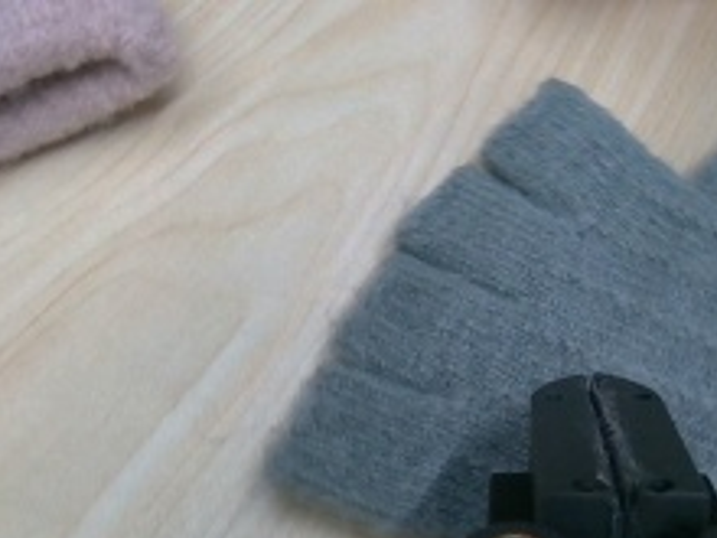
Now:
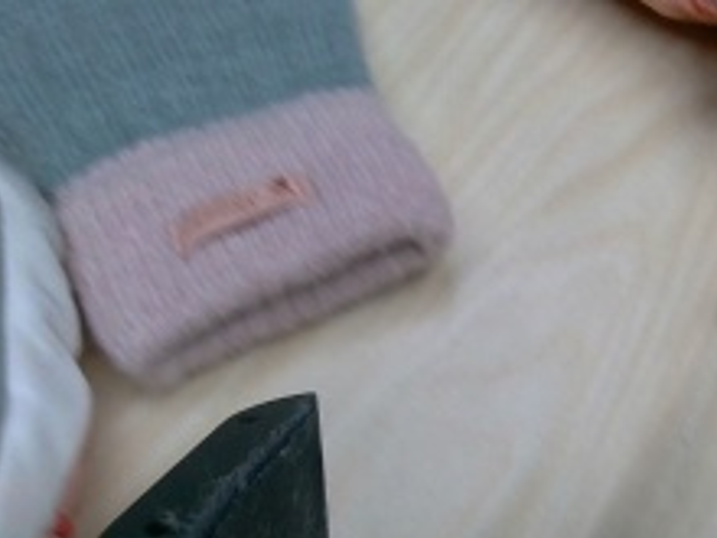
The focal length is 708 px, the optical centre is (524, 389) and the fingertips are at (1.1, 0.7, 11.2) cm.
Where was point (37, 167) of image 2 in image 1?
out of view
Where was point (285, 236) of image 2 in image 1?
out of view
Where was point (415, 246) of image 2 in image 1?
[120, 66]
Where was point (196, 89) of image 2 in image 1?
out of view
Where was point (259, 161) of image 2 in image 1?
out of view
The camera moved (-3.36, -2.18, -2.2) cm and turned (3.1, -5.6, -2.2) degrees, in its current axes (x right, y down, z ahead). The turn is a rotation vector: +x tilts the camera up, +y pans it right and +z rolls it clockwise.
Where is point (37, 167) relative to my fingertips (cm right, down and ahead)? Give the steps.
Match in image 1: out of view, so can't triangulate
Depth by eye ~ 17.1 cm
Right of the camera = (x - centre x) * depth / focal length = (37 - 524) * 17.1 / 708 = -11.8 cm
Down from the camera = (y - centre y) * depth / focal length = (167 - 389) * 17.1 / 708 = -5.4 cm
Offset = (right, down, depth) - fingertips = (-11.8, -5.4, 17.1) - (1.1, 0.7, 11.2) = (-12.9, -6.1, 5.9) cm
Is that point where the fingertips would close? no
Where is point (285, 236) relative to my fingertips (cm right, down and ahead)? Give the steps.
Match in image 1: out of view, so can't triangulate
Depth by eye ~ 15.0 cm
Right of the camera = (x - centre x) * depth / focal length = (285 - 524) * 15.0 / 708 = -5.1 cm
Down from the camera = (y - centre y) * depth / focal length = (236 - 389) * 15.0 / 708 = -3.2 cm
Offset = (right, down, depth) - fingertips = (-5.1, -3.2, 15.0) - (1.1, 0.7, 11.2) = (-6.2, -3.9, 3.8) cm
Is that point where the fingertips would close? no
